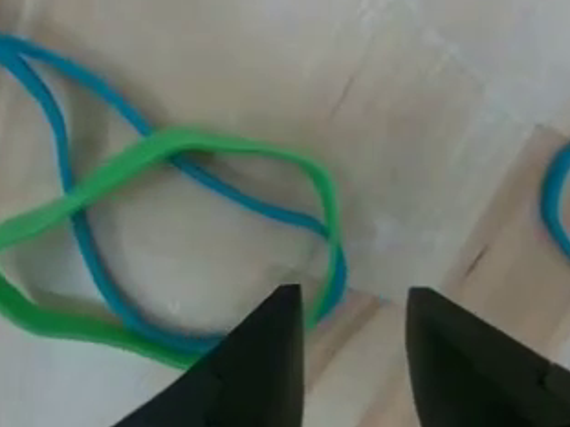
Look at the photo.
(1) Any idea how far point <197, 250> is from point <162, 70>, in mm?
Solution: 35 mm
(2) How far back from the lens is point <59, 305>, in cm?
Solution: 11.6 cm
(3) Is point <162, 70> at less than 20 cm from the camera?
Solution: yes
